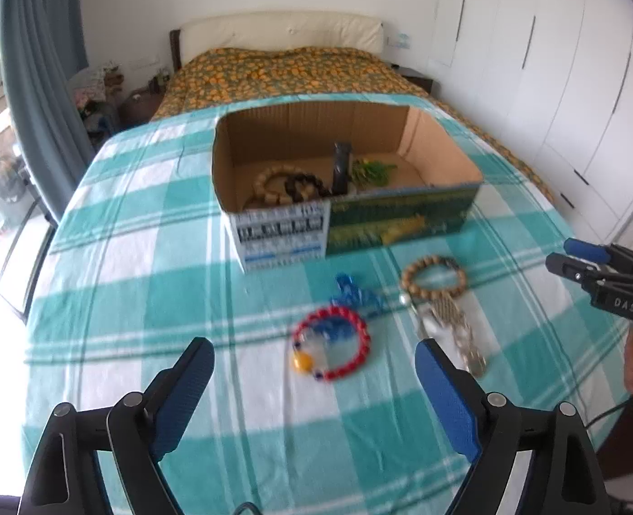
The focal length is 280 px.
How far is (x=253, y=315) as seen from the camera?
25.1cm

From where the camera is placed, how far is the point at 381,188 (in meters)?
0.373

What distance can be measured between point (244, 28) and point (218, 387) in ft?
7.540

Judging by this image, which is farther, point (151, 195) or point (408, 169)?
point (408, 169)

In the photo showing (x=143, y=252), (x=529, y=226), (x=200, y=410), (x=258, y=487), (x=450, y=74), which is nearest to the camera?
(x=258, y=487)

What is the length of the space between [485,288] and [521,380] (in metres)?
0.115

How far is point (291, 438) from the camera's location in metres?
0.183

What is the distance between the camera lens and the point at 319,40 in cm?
173.9

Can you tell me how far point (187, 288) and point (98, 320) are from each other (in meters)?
0.114

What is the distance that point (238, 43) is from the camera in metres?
1.596

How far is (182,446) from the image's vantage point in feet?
0.549

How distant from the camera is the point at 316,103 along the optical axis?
0.347 meters

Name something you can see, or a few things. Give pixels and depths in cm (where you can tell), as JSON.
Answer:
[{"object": "red bead bracelet", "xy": [331, 350]}, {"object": "dark bead bracelet", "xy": [304, 185]}, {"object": "wooden bead bracelet", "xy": [270, 185]}, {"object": "tan bead bracelet", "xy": [433, 276]}, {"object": "green bead necklace", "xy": [372, 171]}, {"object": "open cardboard box", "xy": [447, 146], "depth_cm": 33.0}]

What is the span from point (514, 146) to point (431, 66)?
1269 millimetres

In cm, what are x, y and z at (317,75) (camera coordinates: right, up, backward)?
(1.0, 127.7, -167.2)

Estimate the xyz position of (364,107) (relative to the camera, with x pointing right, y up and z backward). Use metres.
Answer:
(0.071, 0.221, -0.367)

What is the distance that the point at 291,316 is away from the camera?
252 millimetres

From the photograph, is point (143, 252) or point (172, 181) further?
point (172, 181)
